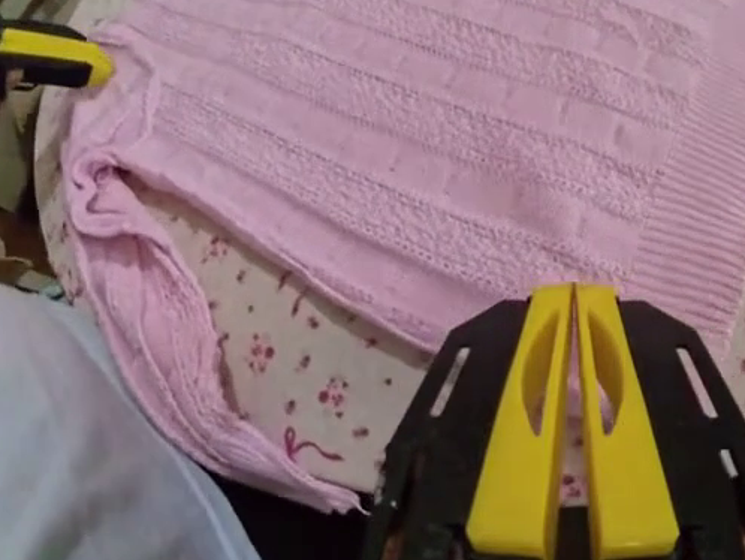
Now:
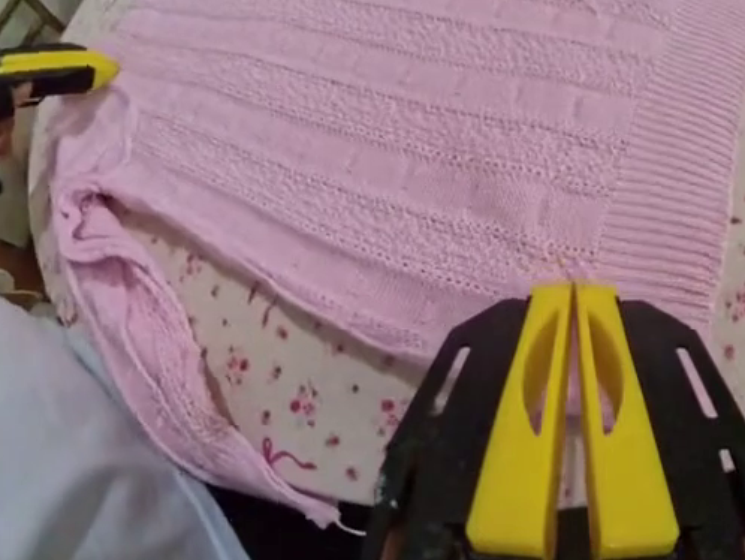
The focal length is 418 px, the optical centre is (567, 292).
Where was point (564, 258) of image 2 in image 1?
[599, 271]
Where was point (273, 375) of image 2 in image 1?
[300, 364]
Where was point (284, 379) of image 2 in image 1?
[313, 369]
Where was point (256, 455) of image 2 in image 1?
[274, 447]
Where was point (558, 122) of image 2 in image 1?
[599, 140]
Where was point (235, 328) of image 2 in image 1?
[261, 315]
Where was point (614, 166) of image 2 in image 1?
[649, 188]
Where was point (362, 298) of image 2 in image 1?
[401, 295]
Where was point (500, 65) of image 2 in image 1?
[545, 80]
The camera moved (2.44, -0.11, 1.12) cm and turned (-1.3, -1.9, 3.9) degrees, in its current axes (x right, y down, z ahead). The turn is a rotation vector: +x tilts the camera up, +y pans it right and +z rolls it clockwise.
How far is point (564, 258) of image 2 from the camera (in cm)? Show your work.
Match in image 1: (599, 271)
Lens distortion: small
With the camera's turn undone = (599, 271) rotated by (1.3, 1.9, -3.9) degrees = (611, 259)
Disparity in x = 611 - 564 = 47 px
Pixels from centre = 611 - 567 = 44 px
Depth = (focal length * move right - pixels from centre * move ahead) / disparity = (418 * 2.44 - 44 * 1.12) / 47 = (1019.92 - 49.28) / 47 = 970.64 / 47 = 20.7 cm
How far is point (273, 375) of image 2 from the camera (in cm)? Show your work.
Match in image 1: (300, 364)
Lens distortion: too large to triangulate
Depth by eye ~ 18.3 cm
